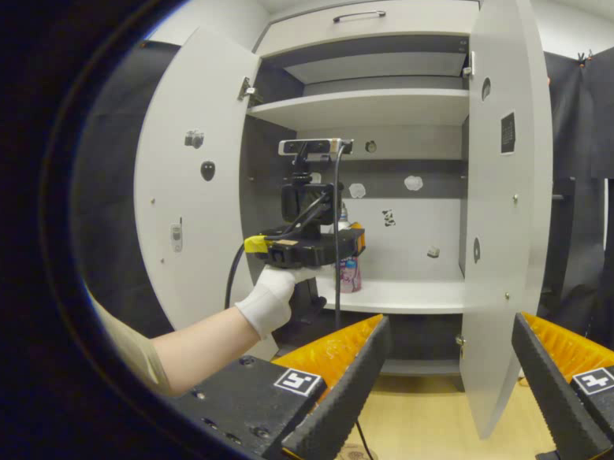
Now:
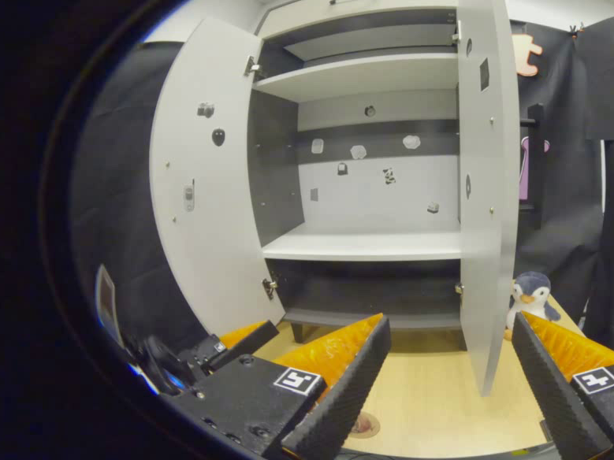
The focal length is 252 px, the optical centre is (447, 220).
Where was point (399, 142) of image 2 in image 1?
[400, 182]
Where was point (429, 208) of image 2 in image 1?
[430, 253]
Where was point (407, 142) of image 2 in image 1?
[408, 182]
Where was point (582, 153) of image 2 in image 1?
[586, 191]
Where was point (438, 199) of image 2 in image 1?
[439, 244]
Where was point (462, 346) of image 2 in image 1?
[460, 390]
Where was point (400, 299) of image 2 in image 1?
[397, 344]
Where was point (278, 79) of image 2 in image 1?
[275, 106]
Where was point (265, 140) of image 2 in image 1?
[258, 174]
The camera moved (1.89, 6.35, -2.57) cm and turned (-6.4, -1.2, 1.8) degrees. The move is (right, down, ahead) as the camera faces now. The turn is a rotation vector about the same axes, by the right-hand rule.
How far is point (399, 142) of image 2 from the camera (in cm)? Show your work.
In image 1: (400, 182)
Lens distortion: too large to triangulate
Depth ≈ 66.3 cm
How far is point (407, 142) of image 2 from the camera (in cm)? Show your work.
In image 1: (408, 182)
Lens distortion: too large to triangulate
Depth ≈ 66.4 cm
